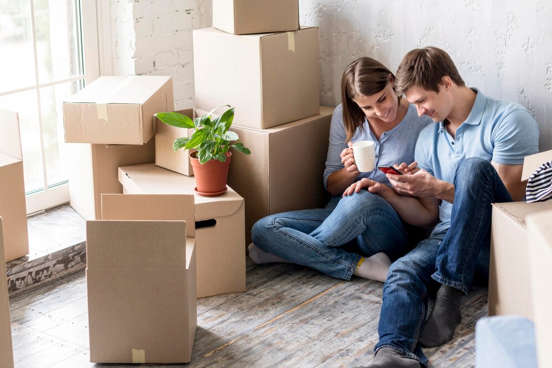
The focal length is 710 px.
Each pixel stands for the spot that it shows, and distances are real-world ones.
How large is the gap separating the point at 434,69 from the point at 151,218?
102 centimetres

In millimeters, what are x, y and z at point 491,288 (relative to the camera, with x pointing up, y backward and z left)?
(-317, -2154, -655)

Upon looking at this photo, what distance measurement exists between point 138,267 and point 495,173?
1.08 meters

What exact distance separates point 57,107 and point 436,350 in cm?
195

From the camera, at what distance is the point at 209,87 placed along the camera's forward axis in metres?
2.91

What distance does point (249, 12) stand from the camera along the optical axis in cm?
270

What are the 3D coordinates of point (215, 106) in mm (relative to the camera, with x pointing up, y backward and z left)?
(316, -2899, 244)

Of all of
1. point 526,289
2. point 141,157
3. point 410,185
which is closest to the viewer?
point 526,289

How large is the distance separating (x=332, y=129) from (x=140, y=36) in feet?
3.37

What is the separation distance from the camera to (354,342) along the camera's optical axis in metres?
2.18

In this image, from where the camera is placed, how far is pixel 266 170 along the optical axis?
275cm

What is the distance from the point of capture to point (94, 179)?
2797mm

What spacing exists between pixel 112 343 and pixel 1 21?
59.6 inches

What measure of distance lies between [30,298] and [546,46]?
2003mm

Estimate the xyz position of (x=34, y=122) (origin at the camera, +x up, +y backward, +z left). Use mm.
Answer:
(262, -3073, 1030)

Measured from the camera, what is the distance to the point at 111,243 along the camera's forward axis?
6.46 ft

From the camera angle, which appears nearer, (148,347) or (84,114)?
(148,347)

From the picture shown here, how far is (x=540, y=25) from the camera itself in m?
2.40

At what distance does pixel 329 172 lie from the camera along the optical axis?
2.77 metres

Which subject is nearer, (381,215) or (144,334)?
(144,334)

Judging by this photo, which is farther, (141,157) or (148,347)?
(141,157)

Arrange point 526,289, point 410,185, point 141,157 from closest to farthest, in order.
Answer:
point 526,289 → point 410,185 → point 141,157

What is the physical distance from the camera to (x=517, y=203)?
2054 mm
